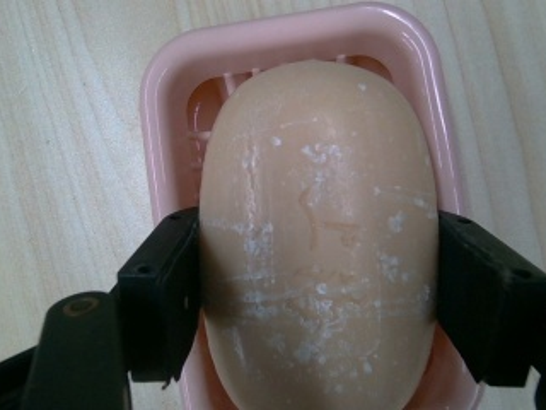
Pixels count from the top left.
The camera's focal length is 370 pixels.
**Would you say the pale oval soap bar at pixel 318,231 sits under 0.031 m away from the camera? Return a boolean.**
False

**How far back from the lens is point 94,310? Measure in meters. Answer in a sentence.**
Along the camera's viewing axis, point 94,310 is 0.063 m out.

**Which is closer: point 159,33, point 367,142? Answer in a sentence.**
Weighing point 159,33 against point 367,142 for camera distance, the nearer is point 367,142.

**Is the gap between the camera and point 217,127 smaller than 0.036 m? Return a boolean.**
False

**Report the depth value at point 403,128. Measure in meters. Answer in a sentence.**
Relative to the camera, point 403,128 sits at a depth of 0.079 m.

